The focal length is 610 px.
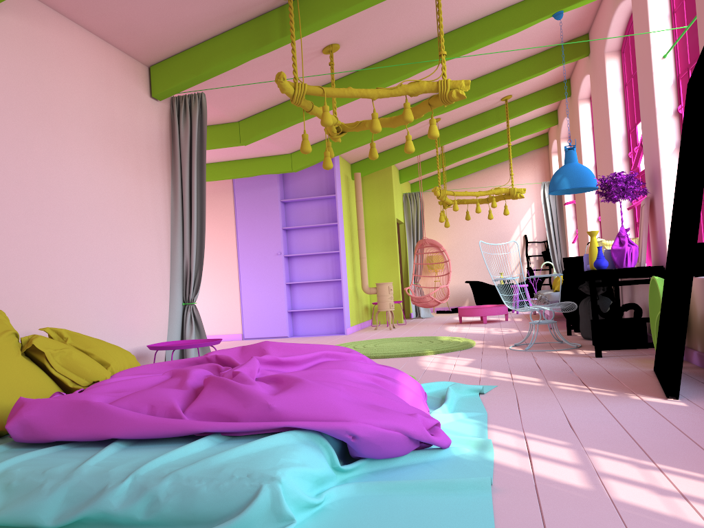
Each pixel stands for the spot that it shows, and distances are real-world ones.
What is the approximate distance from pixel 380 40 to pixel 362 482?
210 inches

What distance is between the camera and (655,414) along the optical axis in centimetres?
339

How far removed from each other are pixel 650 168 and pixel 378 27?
3051 mm

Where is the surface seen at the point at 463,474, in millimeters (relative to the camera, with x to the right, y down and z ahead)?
(468, 856, 2571)

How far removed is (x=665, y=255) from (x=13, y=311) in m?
5.33

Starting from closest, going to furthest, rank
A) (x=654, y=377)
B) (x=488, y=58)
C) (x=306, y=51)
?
1. (x=654, y=377)
2. (x=306, y=51)
3. (x=488, y=58)

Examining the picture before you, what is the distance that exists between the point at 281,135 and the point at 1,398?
6.28 m

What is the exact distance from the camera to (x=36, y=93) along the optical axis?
412cm

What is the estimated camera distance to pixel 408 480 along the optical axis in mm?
2410

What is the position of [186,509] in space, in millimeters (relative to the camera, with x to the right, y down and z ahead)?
(-571, 822, 2104)

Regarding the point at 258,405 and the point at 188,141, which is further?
the point at 188,141

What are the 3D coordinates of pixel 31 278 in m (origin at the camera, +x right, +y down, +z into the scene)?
(-2.08, 0.05, 3.95)

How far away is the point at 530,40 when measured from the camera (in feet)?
26.6

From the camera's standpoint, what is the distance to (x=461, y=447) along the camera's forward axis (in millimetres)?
2911

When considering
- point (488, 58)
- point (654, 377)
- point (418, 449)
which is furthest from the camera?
point (488, 58)

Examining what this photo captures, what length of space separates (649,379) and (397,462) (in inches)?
101

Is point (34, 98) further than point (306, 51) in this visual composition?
No

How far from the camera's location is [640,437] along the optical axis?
2.95 m

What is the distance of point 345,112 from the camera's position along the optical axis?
27.8 ft

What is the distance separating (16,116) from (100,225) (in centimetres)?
103

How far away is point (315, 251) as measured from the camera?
10.5 metres

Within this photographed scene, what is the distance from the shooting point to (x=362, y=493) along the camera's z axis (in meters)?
2.40

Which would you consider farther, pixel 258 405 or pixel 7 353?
pixel 7 353
